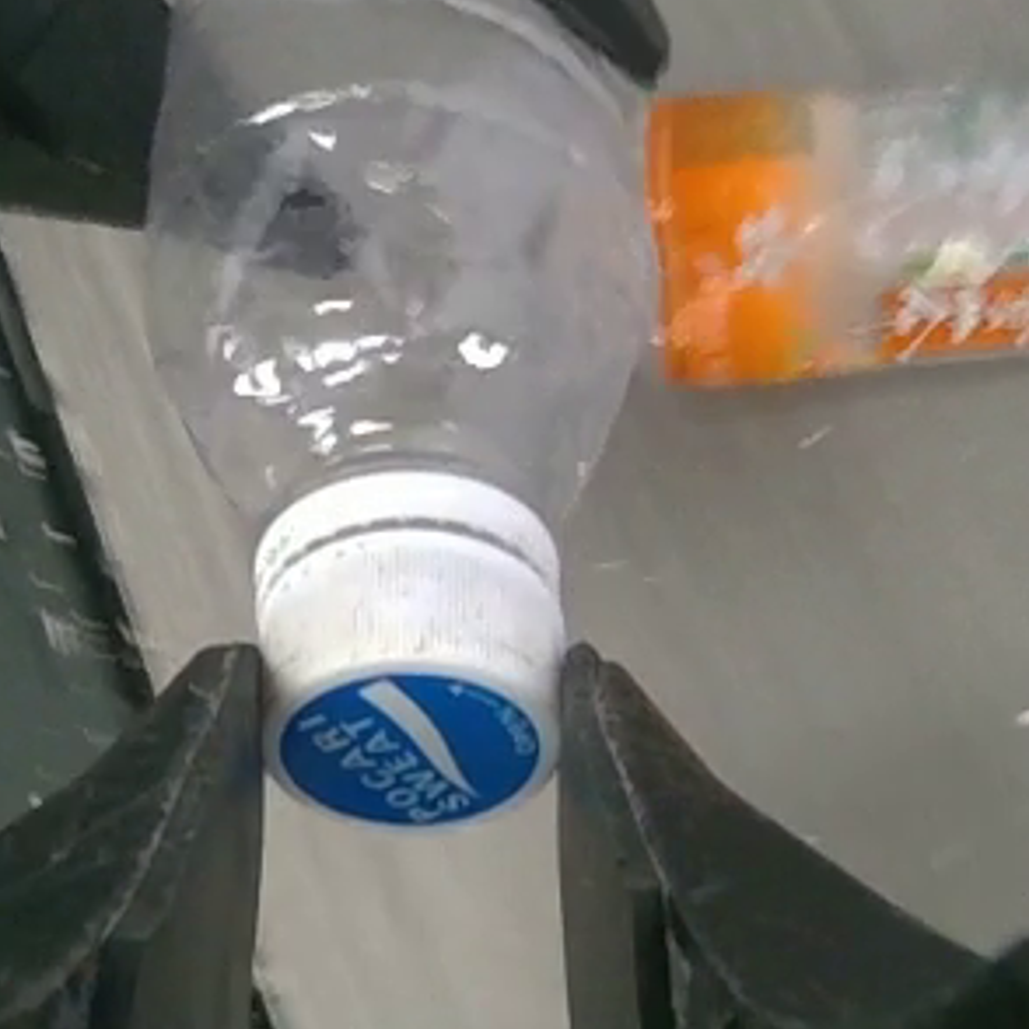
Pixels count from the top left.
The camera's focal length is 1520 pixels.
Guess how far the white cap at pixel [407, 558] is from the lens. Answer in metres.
Approx. 0.139m
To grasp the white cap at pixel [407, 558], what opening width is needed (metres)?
Approx. 0.027m
